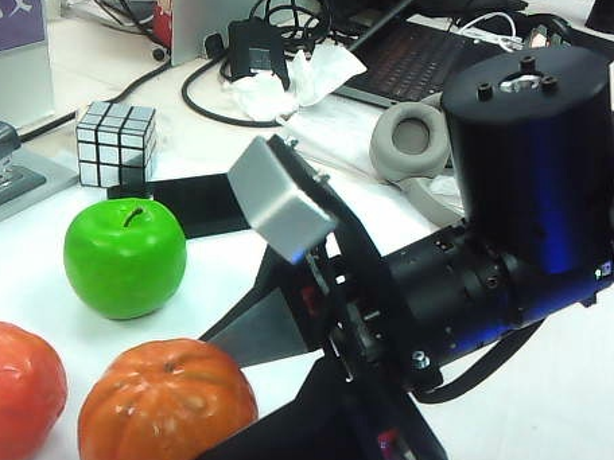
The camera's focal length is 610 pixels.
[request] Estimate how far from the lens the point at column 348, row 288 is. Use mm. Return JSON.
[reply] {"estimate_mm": 265}
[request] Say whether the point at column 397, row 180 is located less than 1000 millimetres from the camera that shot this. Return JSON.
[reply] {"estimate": true}
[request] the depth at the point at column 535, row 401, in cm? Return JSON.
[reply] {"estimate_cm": 41.5}
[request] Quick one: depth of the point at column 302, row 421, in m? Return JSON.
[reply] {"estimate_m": 0.234}
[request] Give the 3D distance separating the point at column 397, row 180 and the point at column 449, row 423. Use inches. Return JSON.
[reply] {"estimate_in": 11.0}
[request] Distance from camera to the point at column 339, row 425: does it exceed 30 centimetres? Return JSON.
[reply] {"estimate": false}
